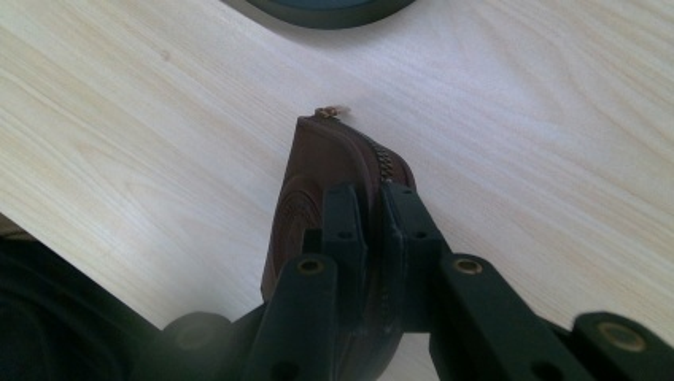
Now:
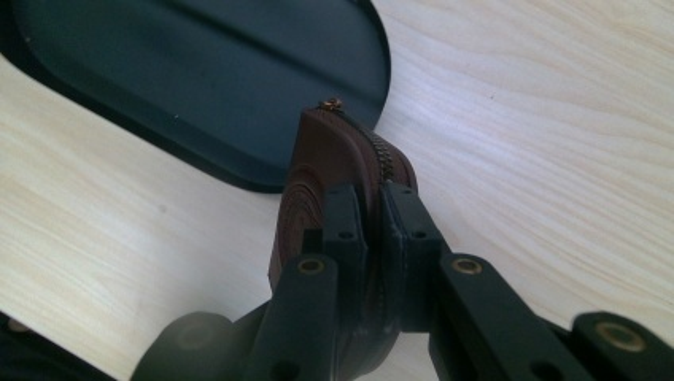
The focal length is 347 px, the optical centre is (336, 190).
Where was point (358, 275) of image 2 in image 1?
on the gripper
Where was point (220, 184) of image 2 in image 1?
[243, 23]
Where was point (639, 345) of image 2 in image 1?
on the gripper
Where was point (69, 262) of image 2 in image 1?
[43, 123]
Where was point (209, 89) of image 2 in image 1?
out of view
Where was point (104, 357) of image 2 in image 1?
[79, 251]
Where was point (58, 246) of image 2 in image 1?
[31, 101]
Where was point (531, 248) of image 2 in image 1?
[671, 130]
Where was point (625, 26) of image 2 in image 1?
out of view
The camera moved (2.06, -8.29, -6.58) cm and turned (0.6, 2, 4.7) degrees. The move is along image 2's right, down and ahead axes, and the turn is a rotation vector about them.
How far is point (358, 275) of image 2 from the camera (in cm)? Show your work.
In image 1: it moves with the camera, so can't triangulate
Depth by eye ≈ 7.8 cm
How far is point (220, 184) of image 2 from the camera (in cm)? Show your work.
In image 1: (243, 23)
Lens distortion: small
Corrected for the turn = (243, 23) rotated by (-0.6, -2, -4.7) degrees = (217, 34)
Parallax in y = 34 - 184 = -150 px
Pixels from centre = 34 - 190 = -156 px
Depth = (focal length * move down - pixels from centre * move ahead) / parallax = (347 * (-8.29) - (-156) * (-6.58)) / (-150) = (-2876.63 - 1026.48) / (-150) = -3903.11 / (-150) = 26.0 cm
